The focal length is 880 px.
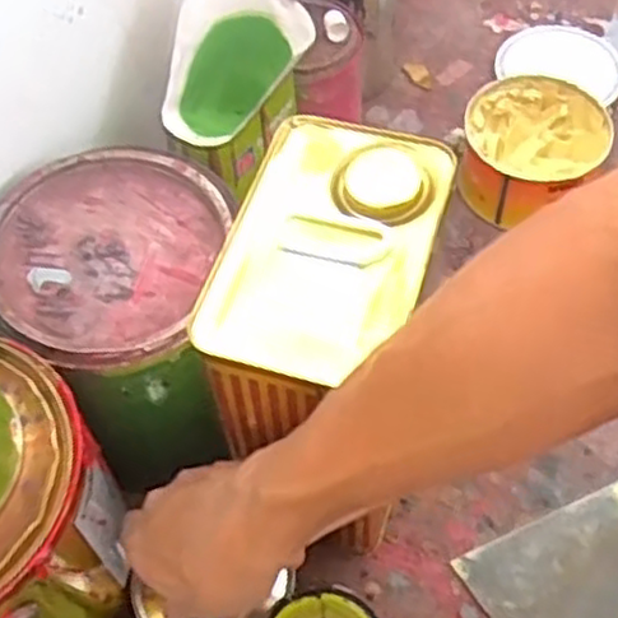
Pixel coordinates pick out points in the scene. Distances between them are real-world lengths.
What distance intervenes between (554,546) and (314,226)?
0.300 m

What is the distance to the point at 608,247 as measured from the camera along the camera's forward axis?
10.65 inches

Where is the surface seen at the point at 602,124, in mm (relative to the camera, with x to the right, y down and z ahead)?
(251, -158, 745)

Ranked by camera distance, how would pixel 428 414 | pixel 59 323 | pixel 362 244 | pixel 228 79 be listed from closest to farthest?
1. pixel 428 414
2. pixel 362 244
3. pixel 59 323
4. pixel 228 79

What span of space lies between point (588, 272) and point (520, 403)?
5.7 centimetres

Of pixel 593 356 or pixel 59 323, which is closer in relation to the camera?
pixel 593 356

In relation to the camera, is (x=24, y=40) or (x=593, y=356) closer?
(x=593, y=356)

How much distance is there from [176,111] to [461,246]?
282mm

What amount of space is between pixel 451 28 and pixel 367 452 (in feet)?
2.266

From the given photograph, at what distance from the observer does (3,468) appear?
432mm

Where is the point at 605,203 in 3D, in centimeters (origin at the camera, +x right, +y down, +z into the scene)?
(9.5, -3.4, 27.8)

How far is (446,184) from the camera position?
481 millimetres

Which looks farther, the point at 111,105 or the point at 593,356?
the point at 111,105

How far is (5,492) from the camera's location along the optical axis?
0.441 m

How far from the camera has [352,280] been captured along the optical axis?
0.445 m

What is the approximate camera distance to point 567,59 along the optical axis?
0.865 metres

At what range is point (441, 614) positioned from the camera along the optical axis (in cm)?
59.7

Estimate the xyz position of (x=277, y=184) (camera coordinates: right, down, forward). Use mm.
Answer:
(-18, -70, 492)

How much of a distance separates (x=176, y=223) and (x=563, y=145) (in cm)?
40.2

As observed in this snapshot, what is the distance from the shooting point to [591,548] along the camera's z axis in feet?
1.990

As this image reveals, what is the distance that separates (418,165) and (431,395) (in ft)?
0.676

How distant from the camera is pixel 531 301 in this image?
0.287 meters

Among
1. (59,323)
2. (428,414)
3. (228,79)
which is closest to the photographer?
(428,414)
